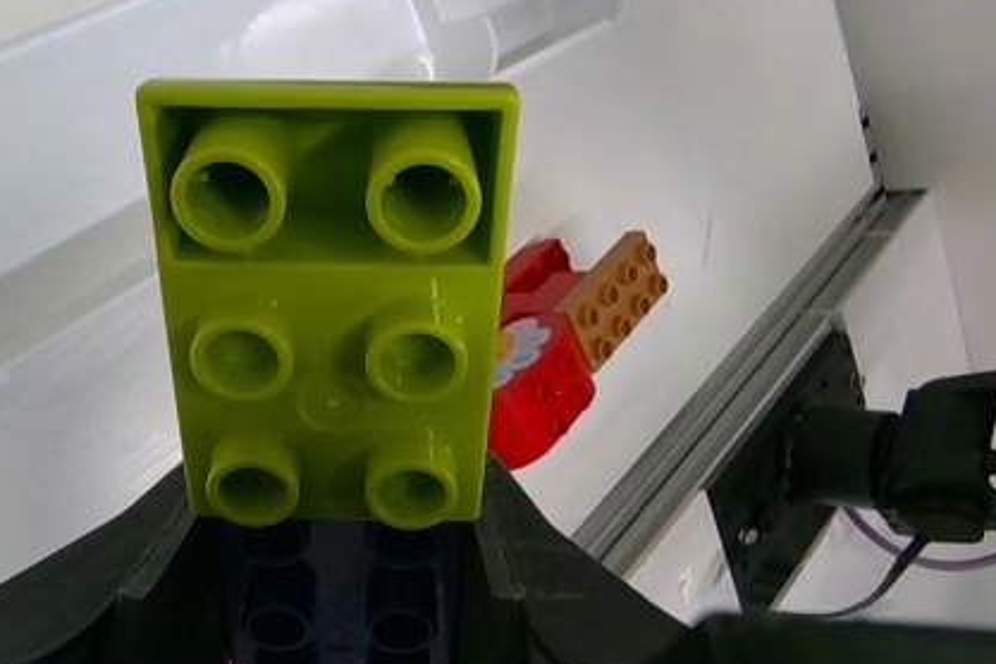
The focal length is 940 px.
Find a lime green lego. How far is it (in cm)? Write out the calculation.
Location: (333, 216)
Endpoints: (164, 303), (498, 306)
Apparent size = sqrt((498 - 164)^2 + (306 - 303)^2) = 334 px
Actual size ≈ 3.2 cm
Depth = focal length * actual size / apparent size = 940 * 3.2 / 334 = 9.0 cm
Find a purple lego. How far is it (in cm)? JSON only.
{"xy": [337, 605], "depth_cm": 11.9}
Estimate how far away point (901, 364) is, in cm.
72.4
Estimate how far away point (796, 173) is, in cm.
62.7
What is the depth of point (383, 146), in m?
0.080
